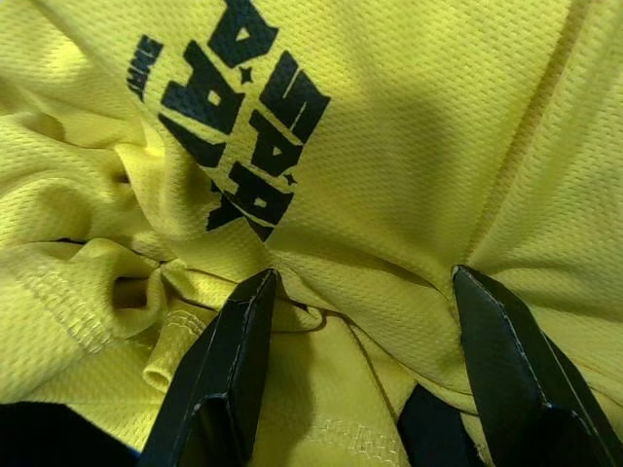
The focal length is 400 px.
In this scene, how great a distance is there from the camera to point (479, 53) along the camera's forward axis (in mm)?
67

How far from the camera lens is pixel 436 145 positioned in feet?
0.249

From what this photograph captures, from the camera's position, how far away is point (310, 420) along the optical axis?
0.108m

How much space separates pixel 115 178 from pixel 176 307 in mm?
35

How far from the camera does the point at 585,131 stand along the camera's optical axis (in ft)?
0.236

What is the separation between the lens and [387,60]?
2.67 inches

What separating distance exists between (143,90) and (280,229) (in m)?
0.036

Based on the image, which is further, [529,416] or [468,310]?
[468,310]

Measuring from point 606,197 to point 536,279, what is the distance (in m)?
0.026

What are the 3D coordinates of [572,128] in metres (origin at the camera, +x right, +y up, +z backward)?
(0.047, 0.018, -0.071)

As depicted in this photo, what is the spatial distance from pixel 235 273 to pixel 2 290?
48 mm

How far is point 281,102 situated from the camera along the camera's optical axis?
0.231 feet

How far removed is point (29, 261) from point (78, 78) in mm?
37

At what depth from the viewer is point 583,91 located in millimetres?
68

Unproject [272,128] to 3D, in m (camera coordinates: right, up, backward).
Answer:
(-0.008, 0.018, -0.072)

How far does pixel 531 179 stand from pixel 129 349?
0.096 meters

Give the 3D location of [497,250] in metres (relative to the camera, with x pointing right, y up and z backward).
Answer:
(0.044, -0.005, -0.094)

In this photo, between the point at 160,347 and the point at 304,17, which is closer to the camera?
the point at 304,17

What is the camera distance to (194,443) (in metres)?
0.066

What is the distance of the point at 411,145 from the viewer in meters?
0.076

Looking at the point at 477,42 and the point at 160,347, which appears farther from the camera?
the point at 160,347
